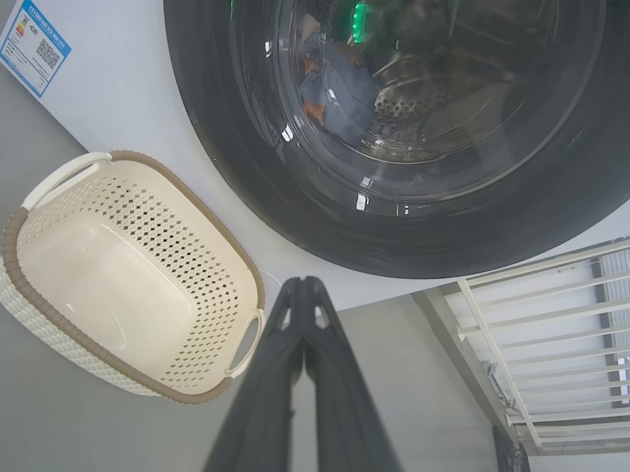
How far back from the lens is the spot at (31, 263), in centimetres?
About 37.7 cm
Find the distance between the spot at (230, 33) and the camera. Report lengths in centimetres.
About 29.1 cm
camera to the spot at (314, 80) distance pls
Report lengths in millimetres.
About 407 mm
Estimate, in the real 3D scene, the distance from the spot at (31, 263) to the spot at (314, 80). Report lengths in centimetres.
About 41.6 cm
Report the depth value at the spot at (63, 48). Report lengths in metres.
About 0.356 m
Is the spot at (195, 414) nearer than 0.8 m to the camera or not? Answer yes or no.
Yes
